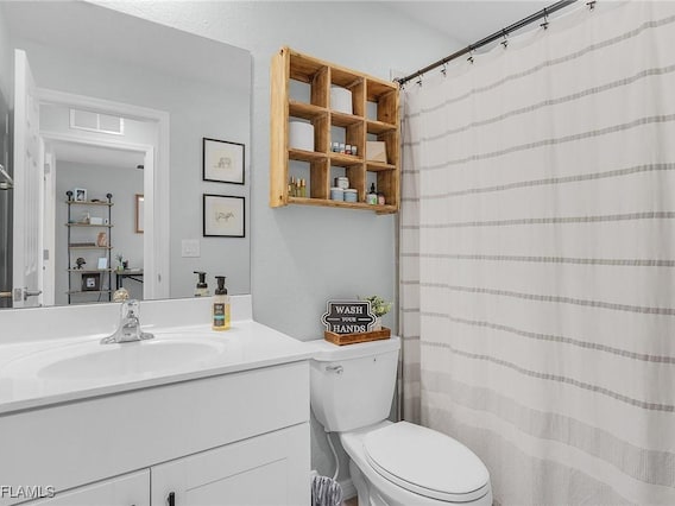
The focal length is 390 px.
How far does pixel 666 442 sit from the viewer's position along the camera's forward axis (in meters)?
1.11

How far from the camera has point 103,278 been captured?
140 cm

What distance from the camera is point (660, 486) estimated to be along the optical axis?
43.7 inches

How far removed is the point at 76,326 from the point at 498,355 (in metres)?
1.53

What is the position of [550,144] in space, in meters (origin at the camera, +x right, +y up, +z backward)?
(0.76, 0.39, -1.37)

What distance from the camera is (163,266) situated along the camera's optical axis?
4.88ft

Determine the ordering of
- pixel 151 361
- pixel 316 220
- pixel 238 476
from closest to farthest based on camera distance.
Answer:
pixel 238 476 < pixel 151 361 < pixel 316 220

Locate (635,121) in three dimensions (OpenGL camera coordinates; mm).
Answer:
(891, 393, -1144)

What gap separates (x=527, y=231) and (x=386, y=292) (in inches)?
33.0

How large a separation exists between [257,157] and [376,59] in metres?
0.87

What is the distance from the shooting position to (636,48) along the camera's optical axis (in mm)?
1138

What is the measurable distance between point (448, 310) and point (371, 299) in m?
0.37

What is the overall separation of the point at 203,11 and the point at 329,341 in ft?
4.72

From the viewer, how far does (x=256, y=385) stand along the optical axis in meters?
1.07

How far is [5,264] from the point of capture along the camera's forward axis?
4.12ft

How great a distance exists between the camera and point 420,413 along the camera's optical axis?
6.56 feet

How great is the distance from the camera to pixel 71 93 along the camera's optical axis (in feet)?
4.39

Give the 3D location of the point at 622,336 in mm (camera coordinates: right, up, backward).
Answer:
(876, -258, -1177)

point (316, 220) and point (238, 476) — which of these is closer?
point (238, 476)

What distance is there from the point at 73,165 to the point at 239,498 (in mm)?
1160

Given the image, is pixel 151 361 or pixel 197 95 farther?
pixel 197 95

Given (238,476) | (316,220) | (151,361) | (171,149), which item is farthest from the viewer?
(316,220)

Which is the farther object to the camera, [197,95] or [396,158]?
[396,158]
